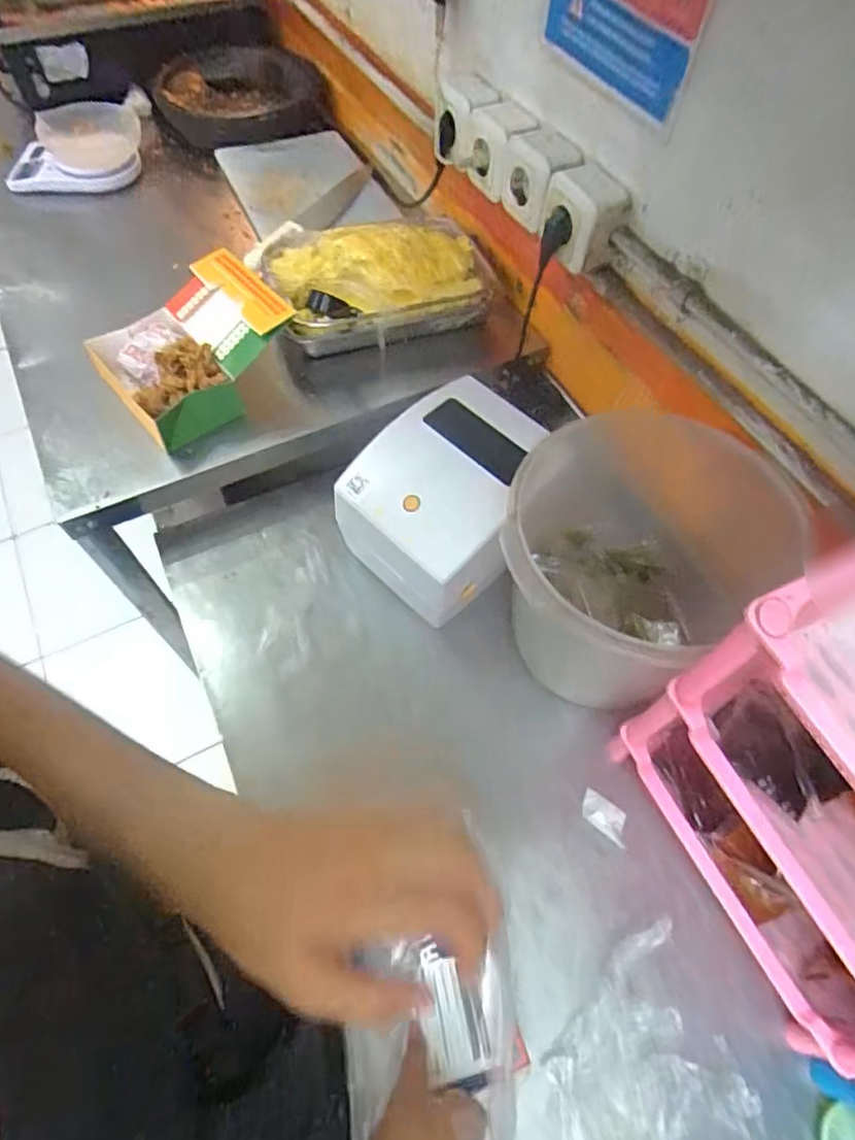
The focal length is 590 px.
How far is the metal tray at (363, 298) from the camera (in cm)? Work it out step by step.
Edge pixels: (285, 300), (486, 260)
Actual size ≈ 27.8 cm
Size in pixels = √((486 - 285)² + (300 - 260)²) = 205 px
Depth = focal length · actual size / size in pixels = 590 · 27.8 / 205 = 80.0 cm
